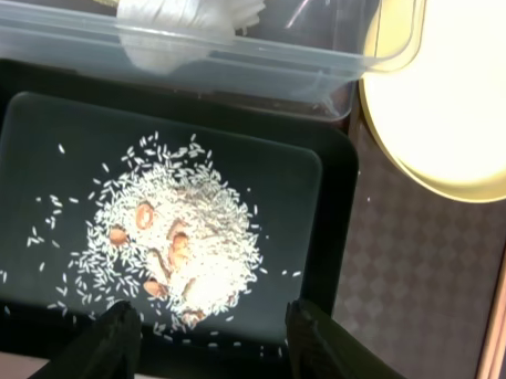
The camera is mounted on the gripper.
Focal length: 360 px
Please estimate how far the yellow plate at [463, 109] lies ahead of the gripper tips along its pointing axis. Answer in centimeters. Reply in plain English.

In the pointing direction, the distance still to close between the jaws and the yellow plate at [463, 109] is 22.0 cm.

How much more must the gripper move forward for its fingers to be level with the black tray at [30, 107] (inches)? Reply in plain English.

Moving straight along its axis, the tool tip reaches the level of the black tray at [30, 107] after 7.8 in.

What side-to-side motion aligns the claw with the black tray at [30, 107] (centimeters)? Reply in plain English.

The lateral offset of the black tray at [30, 107] from the gripper fingertips is 13.4 cm to the left.

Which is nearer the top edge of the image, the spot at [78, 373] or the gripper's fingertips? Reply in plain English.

The gripper's fingertips are nearer the top of the image than the spot at [78, 373].

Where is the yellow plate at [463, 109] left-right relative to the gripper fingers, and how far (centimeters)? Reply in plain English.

To line the gripper up with the yellow plate at [463, 109], it needs to move 20.8 cm to the right.

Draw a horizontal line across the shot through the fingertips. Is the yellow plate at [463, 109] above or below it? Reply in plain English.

The yellow plate at [463, 109] appears above the fingertips in the shot.

